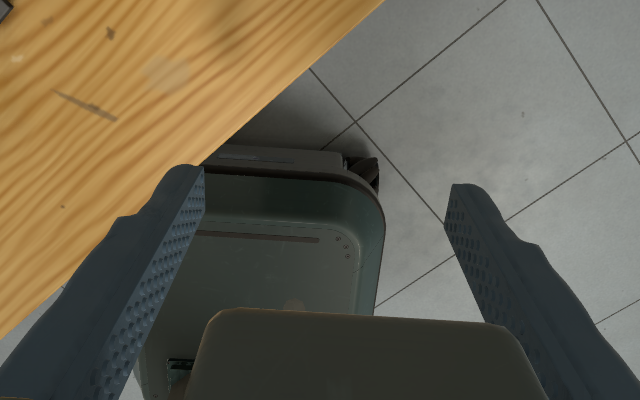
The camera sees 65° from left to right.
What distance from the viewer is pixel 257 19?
0.211 meters

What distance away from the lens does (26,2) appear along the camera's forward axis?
0.686 ft

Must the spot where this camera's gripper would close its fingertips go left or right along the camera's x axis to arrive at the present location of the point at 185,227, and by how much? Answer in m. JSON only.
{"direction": "left", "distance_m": 0.040}

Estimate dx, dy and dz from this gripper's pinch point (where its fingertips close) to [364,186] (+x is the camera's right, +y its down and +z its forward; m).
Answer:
(0.075, -0.023, 0.710)

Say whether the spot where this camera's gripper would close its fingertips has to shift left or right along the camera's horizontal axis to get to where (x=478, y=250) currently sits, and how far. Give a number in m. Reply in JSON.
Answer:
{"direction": "right", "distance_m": 0.041}

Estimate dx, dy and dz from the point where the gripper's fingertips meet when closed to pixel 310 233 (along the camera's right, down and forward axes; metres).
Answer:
(-0.018, 0.056, 0.653)

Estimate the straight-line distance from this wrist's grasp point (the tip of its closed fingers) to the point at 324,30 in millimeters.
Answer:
84

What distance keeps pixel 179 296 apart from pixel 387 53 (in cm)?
58.4

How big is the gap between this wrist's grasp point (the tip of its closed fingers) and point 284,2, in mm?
92

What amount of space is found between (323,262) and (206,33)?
65.9 centimetres

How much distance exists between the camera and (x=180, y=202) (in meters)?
0.139

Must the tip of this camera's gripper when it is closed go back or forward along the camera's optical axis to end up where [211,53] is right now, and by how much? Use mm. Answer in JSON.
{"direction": "forward", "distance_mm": 49}

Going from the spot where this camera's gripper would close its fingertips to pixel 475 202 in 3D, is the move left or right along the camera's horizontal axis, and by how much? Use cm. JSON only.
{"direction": "right", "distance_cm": 4.5}

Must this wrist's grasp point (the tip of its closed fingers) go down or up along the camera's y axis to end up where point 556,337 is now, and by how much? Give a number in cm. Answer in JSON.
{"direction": "down", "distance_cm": 2.8}

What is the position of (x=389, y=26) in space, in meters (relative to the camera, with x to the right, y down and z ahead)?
(0.128, -0.319, 0.926)

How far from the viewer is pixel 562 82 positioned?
0.969 meters

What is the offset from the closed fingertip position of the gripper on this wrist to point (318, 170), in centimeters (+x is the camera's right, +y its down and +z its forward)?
(-0.5, -5.1, 71.5)

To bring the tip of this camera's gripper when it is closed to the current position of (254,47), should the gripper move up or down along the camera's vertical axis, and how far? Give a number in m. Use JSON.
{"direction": "up", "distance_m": 0.065}

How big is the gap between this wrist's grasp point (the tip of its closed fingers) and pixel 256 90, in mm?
80

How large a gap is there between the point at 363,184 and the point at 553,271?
772 millimetres
